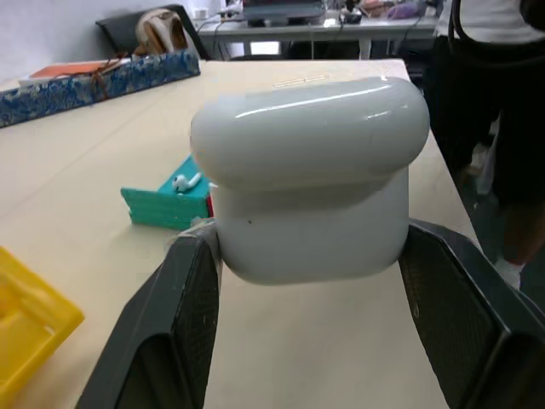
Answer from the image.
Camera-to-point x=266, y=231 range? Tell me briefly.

It's roughly 8.5 cm from the lens.

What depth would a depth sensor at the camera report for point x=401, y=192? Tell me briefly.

Around 8.4 cm.

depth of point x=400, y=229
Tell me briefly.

Around 8.6 cm.

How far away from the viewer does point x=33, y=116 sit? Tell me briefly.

Around 55.2 cm.

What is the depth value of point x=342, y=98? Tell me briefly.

That's 7.1 cm.

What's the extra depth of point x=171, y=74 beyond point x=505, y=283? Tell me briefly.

Estimated 59.8 cm.

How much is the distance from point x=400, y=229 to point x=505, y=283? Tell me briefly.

Somewhere around 2.7 cm.

